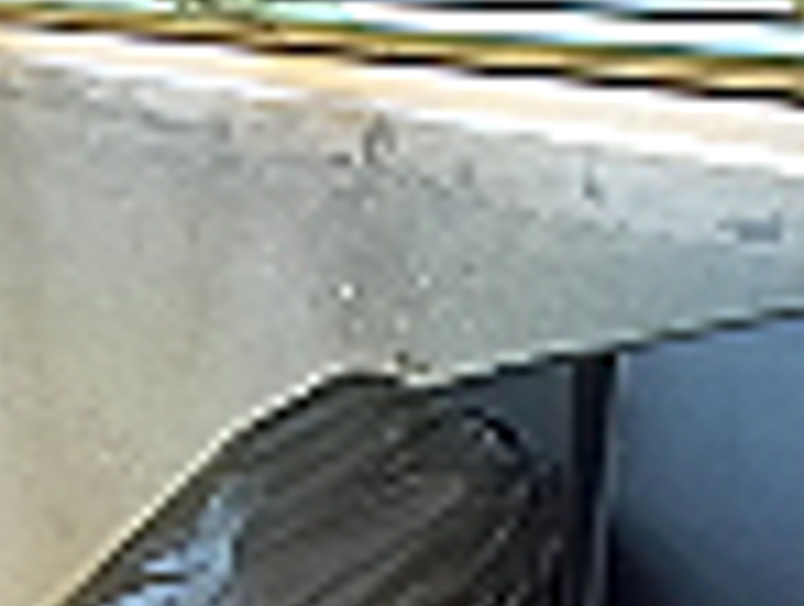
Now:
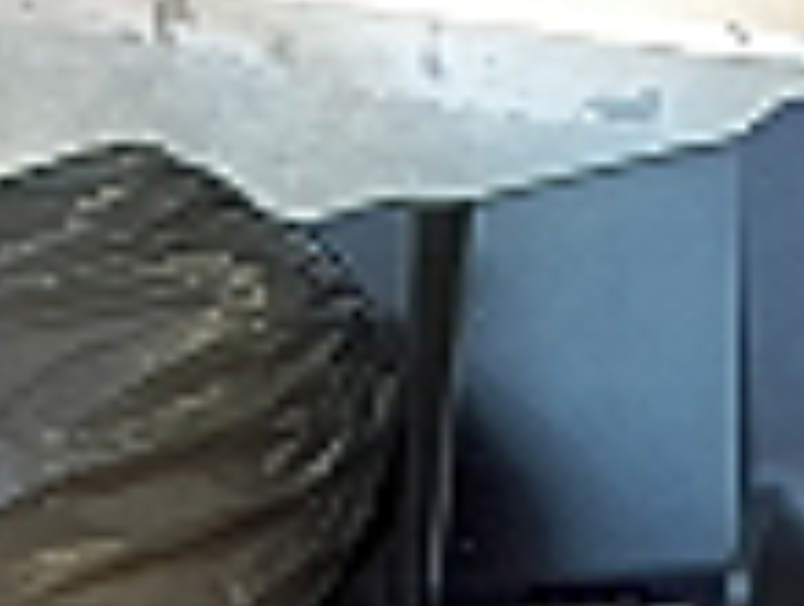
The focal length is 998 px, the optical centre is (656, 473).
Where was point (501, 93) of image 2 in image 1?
[649, 214]
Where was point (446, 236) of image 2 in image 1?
[596, 380]
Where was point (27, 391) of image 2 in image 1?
[310, 571]
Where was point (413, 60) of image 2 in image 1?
[576, 185]
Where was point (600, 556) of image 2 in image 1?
out of view
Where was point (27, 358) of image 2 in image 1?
[309, 548]
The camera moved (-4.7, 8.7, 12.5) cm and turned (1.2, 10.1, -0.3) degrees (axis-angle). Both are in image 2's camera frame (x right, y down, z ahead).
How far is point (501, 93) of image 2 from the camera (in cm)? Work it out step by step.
In image 1: (649, 214)
Lens distortion: small
Corrected for the turn = (649, 214) rotated by (-1.2, -10.1, 0.3) degrees = (473, 232)
Parallax in y = 232 − 93 = 139 px
Pixels from centre = 232 − 473 = -241 px
Depth = (focal length × move down − pixels from centre × move ahead) ÷ parallax = (998 × 8.7 − (-241) × 12.5) ÷ 139 = (8682.6 − (-3012.5)) ÷ 139 = 11695.1 ÷ 139 = 84.1 cm
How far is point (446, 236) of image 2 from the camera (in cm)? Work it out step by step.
In image 1: (596, 380)
Lens distortion: small
Corrected for the turn = (596, 380) rotated by (-1.2, -10.1, 0.3) degrees = (416, 398)
Parallax in y = 398 − 236 = 162 px
Pixels from centre = 398 − 473 = -75 px
Depth = (focal length × move down − pixels from centre × move ahead) ÷ parallax = (998 × 8.7 − (-75) × 12.5) ÷ 162 = (8682.6 − (-937.5)) ÷ 162 = 9620.1 ÷ 162 = 59.4 cm
